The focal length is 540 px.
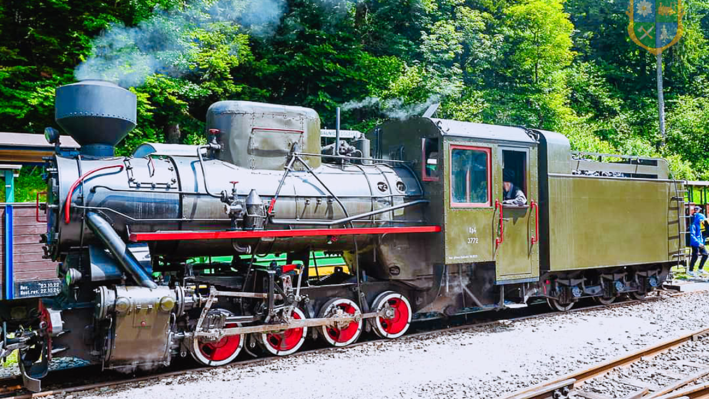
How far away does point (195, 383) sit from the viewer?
18.9 ft

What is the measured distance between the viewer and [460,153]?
794 cm

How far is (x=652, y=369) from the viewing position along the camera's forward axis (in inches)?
244

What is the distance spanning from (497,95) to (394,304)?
52.5 feet

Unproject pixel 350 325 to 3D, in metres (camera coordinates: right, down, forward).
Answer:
(-0.06, 1.76, 7.48)

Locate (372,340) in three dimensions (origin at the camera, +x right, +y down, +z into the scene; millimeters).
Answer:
(256, 2009, 7672)

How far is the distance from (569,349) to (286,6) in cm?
1664

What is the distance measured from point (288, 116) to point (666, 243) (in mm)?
8256

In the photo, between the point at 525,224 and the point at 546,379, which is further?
the point at 525,224

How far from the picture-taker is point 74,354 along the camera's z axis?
18.6 ft

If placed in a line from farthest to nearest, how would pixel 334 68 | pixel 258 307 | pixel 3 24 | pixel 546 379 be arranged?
1. pixel 334 68
2. pixel 3 24
3. pixel 258 307
4. pixel 546 379

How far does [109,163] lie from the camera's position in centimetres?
623

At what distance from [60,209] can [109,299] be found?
3.74ft

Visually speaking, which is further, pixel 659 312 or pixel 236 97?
pixel 236 97

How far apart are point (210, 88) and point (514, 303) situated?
1199cm

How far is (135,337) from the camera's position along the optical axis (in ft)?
18.6

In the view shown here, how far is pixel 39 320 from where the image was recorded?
228 inches

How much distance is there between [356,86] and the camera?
1942cm

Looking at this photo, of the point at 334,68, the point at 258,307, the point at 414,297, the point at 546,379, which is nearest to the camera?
the point at 546,379

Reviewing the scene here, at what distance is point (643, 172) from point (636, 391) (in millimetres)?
6592

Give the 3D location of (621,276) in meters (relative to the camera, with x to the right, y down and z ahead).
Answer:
(5.10, 1.47, 10.31)

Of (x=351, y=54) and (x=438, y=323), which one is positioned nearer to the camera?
(x=438, y=323)

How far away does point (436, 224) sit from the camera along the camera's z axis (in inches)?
309
